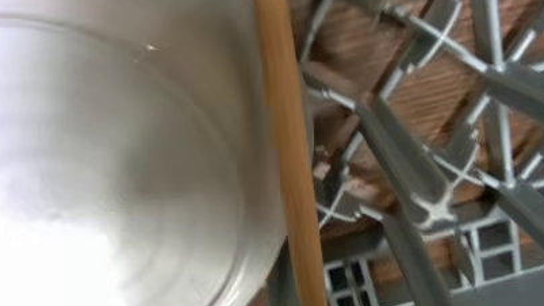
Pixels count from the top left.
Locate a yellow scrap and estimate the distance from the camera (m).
I can't see the yellow scrap here.
Is a pale grey-green bowl in the frame? (Y/N)
Y
